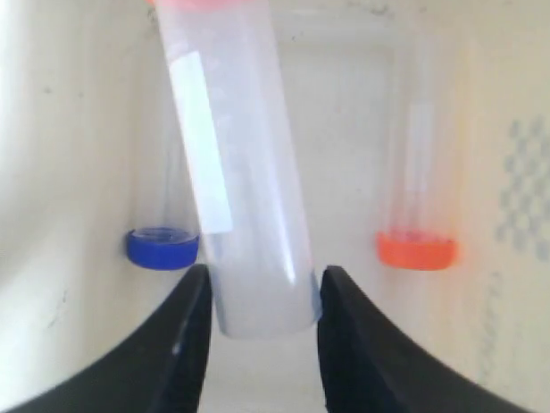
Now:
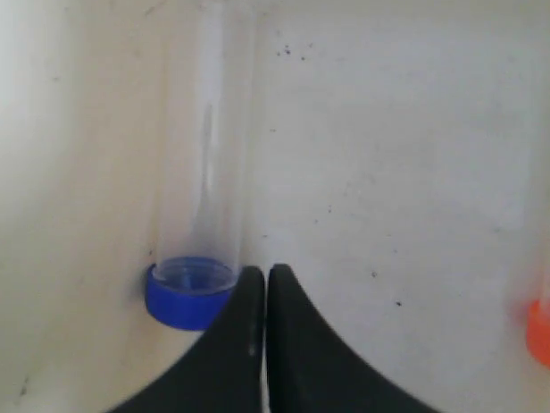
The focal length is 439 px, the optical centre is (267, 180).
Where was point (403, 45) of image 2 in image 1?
[293, 74]
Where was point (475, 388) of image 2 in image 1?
hidden
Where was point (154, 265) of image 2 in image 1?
[134, 230]
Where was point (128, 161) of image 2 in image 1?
[114, 153]
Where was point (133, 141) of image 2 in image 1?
[117, 139]
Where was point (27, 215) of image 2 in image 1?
[64, 182]
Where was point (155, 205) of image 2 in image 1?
[130, 187]
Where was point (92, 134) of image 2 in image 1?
[95, 132]
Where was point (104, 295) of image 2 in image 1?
[101, 247]
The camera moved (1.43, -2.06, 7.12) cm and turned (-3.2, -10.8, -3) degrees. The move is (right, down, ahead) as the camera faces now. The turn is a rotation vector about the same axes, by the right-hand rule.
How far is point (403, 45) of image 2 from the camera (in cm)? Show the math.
Same point in image 1: (293, 74)
Lens distortion: small
With the camera's turn undone = (293, 74) rotated by (3.2, 10.8, 3) degrees = (386, 48)
Parallax in x = 386 − 403 = -17 px
Pixels from centre = 386 − 267 = 119 px
Depth = (focal length × move right − pixels from centre × move ahead) ÷ parallax = (439 × 1.43 − 119 × 7.12) ÷ (-17) = (627.77 − 847.28) ÷ (-17) = -219.51 ÷ (-17) = 12.9 cm
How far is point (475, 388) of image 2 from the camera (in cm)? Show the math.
Same point in image 1: hidden, so can't triangulate
Depth ≈ 14.6 cm
